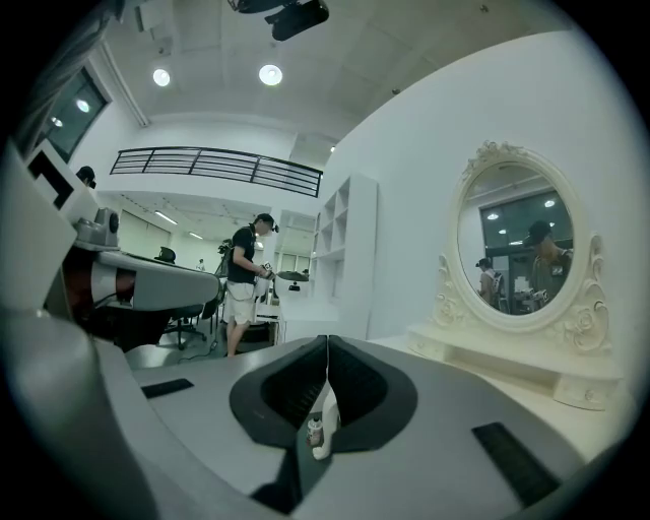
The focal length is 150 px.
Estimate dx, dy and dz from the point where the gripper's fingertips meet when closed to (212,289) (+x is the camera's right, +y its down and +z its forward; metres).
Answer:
(-0.098, -0.028, 0.014)

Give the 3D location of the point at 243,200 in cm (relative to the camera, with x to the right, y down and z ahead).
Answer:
(-171.4, -127.9, 279.5)

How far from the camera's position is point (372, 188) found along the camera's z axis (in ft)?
3.772

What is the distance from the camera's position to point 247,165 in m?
2.890

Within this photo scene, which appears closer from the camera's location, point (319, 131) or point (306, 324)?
point (306, 324)

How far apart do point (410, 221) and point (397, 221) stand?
0.114m

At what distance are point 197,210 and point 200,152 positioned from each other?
1.523 metres

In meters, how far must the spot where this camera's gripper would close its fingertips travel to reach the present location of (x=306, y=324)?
0.871

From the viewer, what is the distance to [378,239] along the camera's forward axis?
3.583ft

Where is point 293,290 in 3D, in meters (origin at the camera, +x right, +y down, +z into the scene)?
(-0.497, 0.425, 2.221)

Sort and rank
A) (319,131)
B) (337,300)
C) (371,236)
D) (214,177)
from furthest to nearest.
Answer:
(319,131), (214,177), (337,300), (371,236)

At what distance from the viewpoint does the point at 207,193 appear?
2.587m

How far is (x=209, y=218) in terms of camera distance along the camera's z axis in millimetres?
3798

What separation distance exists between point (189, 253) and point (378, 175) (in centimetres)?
546.9

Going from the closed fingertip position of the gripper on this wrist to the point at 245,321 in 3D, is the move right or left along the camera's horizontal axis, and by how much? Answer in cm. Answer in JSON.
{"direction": "left", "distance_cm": 81.7}

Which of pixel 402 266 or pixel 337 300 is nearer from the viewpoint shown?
pixel 402 266

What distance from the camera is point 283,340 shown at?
0.867 metres

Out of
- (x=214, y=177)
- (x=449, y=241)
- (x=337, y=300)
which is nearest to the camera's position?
(x=449, y=241)

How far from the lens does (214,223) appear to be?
4019 millimetres

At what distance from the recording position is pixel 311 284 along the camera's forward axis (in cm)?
185.1

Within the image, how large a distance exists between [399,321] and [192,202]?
4580 mm

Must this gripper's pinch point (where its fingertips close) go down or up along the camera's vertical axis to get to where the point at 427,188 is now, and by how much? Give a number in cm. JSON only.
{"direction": "up", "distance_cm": 46.3}

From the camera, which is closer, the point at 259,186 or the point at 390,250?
the point at 390,250

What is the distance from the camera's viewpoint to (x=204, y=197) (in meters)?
2.611

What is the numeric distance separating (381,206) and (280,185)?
2.800 meters

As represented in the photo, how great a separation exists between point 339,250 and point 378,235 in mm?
314

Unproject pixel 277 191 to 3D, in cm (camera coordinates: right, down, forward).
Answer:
(-103.8, -152.0, 300.4)
